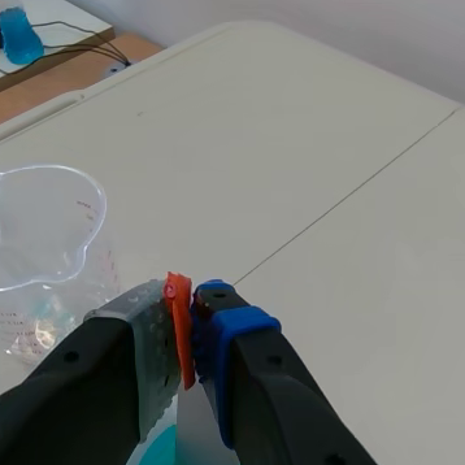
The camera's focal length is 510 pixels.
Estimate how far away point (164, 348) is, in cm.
11.9
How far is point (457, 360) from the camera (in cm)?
29.4
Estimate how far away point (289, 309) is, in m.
0.320
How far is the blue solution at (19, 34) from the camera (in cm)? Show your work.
True size ~ 6.0 cm
Edges: (2, 44), (31, 28)
Apparent size = sqrt((31 - 2)**2 + (44 - 28)**2) = 33 px
Distance from the camera = focal length * true size / apparent size = 510 * 6.0 / 33 = 92.7 cm
